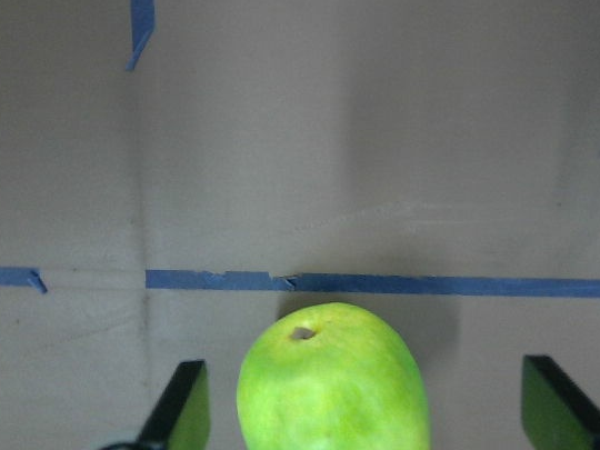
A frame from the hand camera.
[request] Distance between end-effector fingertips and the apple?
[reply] about 43 mm
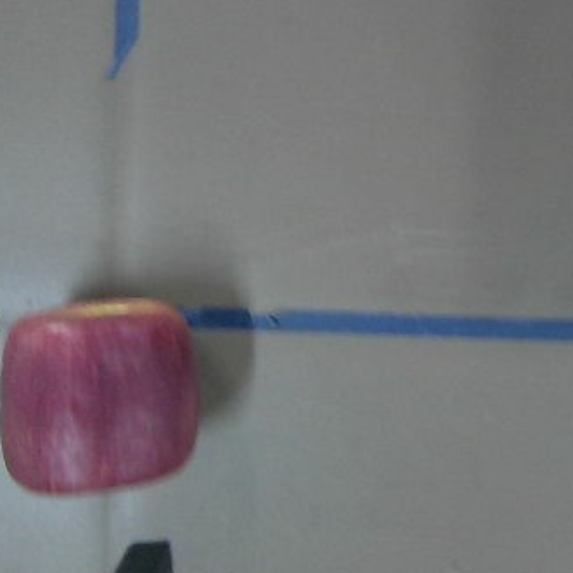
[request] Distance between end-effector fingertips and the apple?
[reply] about 172 mm
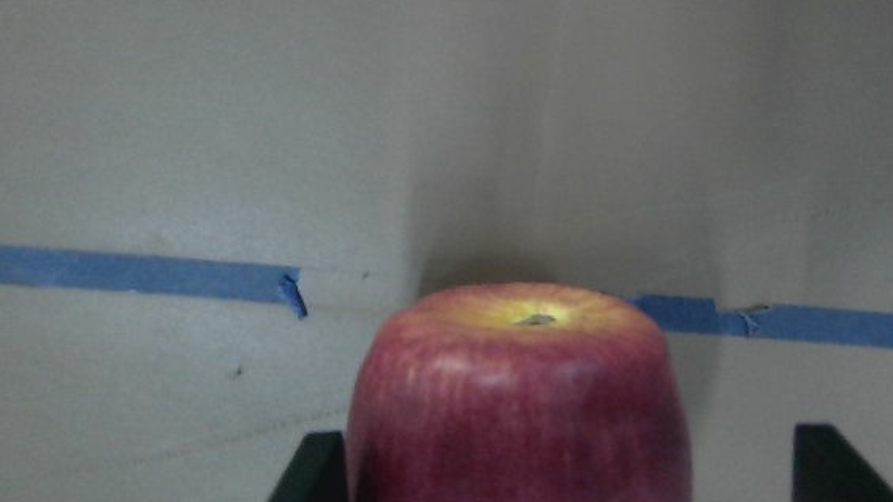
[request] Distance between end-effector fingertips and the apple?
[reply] about 33 mm
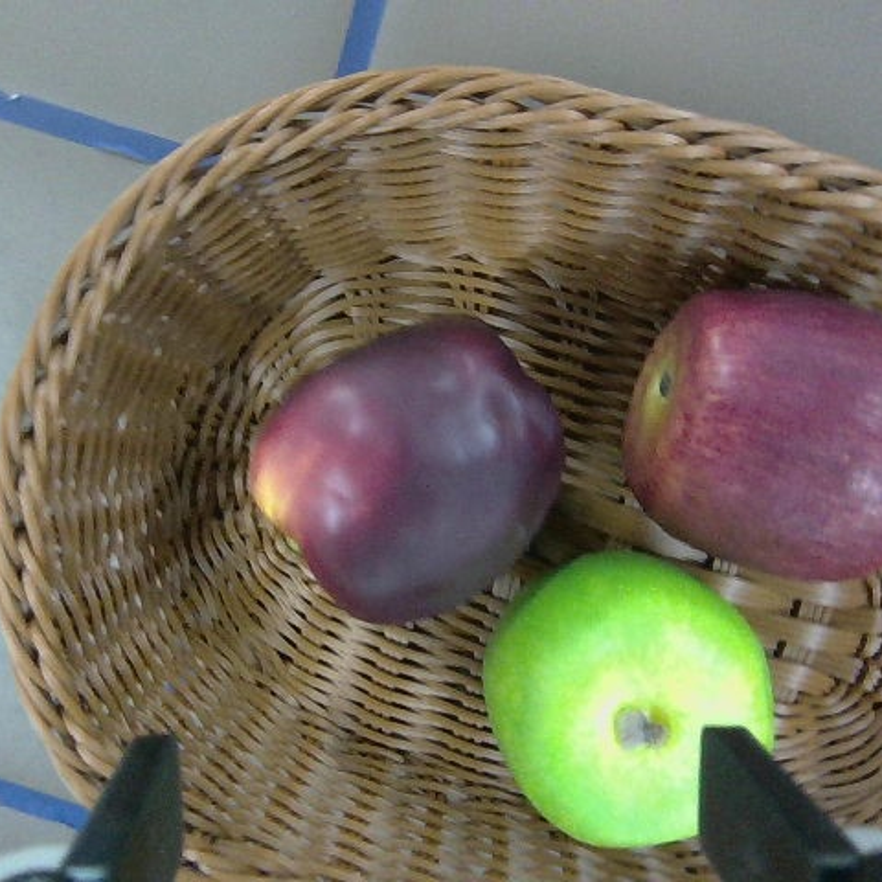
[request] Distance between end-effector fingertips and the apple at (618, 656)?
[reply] about 83 mm
